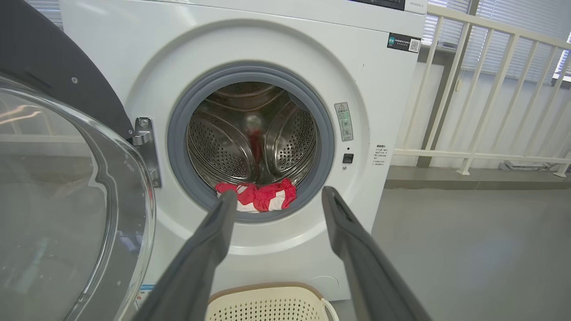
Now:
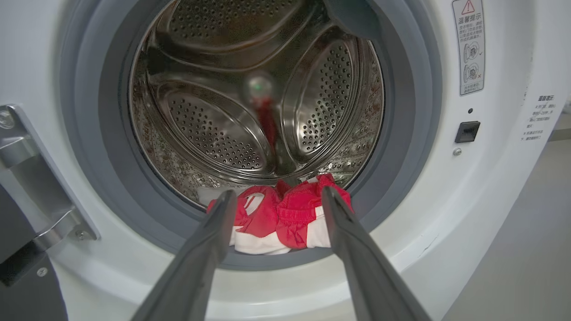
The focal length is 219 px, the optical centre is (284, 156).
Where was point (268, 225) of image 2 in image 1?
[248, 199]
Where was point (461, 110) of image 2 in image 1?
[343, 148]
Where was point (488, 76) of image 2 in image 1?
[354, 134]
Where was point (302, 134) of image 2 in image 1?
[279, 157]
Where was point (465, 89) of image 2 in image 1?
[344, 139]
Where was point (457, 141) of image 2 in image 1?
[343, 162]
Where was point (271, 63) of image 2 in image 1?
[262, 108]
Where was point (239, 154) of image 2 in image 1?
[232, 165]
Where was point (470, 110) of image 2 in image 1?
[348, 148]
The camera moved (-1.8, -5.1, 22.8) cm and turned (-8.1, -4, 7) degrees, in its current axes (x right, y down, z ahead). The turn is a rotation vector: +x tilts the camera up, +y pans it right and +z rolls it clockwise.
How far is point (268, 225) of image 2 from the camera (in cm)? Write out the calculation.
Same point in image 1: (248, 199)
Lens distortion: small
Corrected for the turn = (248, 199) rotated by (8.1, 4, -7) degrees = (268, 170)
Shift in y = 170 - 225 = -55 px
Pixels from centre = 170 - 156 = 14 px
Depth = (focal length * move down - pixels from centre * move ahead) / shift = (219 * (-5.1) - 14 * 22.8) / (-55) = (-1116.9 - 319.2) / (-55) = -1436.1 / (-55) = 26.1 cm
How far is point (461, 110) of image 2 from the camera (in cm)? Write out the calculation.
Same point in image 1: (343, 148)
Lens distortion: small
Corrected for the turn = (343, 148) rotated by (8.1, 4, -7) degrees = (358, 108)
Shift in x = 358 - 461 = -103 px
Pixels from centre = 358 - 284 = 74 px
Depth = (focal length * move right - pixels from centre * move ahead) / shift = (219 * (-1.8) - 74 * 22.8) / (-103) = (-394.2 - 1687.2) / (-103) = -2081.4 / (-103) = 20.2 cm
